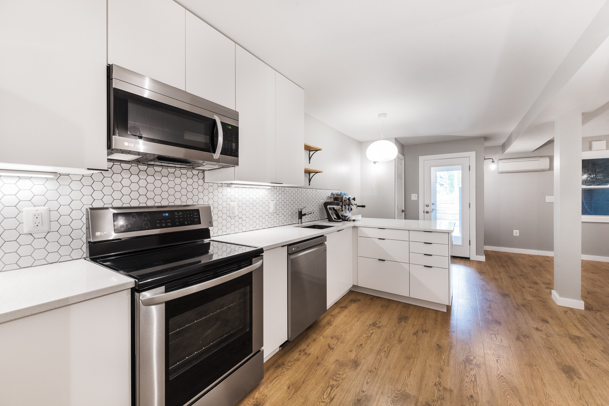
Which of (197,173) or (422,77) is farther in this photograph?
(422,77)

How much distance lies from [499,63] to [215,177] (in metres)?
2.50

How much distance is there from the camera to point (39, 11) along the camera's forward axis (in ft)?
3.29

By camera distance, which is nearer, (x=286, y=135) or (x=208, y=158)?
(x=208, y=158)

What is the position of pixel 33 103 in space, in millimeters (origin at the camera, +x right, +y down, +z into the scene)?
(-1047, -385, 988)

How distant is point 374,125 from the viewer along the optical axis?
3.93 meters

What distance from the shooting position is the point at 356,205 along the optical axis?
3.76 meters

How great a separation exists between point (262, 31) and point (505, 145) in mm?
5436

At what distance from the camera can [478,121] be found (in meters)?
3.80

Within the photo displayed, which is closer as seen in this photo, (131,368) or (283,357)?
(131,368)

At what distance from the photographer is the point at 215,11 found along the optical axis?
5.14ft

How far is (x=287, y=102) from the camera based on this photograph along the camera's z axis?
240cm

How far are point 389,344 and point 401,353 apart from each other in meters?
0.13

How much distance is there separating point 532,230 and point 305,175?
5098 mm

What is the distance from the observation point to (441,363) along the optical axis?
1889 mm

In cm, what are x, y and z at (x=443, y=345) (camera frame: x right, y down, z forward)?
(116, 119, 213)

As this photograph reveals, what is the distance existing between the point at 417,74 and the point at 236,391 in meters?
2.80

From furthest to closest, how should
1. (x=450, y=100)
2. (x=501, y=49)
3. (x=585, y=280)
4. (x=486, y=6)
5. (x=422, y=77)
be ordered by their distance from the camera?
1. (x=585, y=280)
2. (x=450, y=100)
3. (x=422, y=77)
4. (x=501, y=49)
5. (x=486, y=6)

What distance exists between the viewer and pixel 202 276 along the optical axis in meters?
1.24

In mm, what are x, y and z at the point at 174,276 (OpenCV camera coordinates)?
(-568, 321, 1116)

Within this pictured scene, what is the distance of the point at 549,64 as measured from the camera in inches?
84.7

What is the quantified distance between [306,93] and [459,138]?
365cm

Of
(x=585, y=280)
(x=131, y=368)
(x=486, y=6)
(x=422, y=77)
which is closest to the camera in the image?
(x=131, y=368)
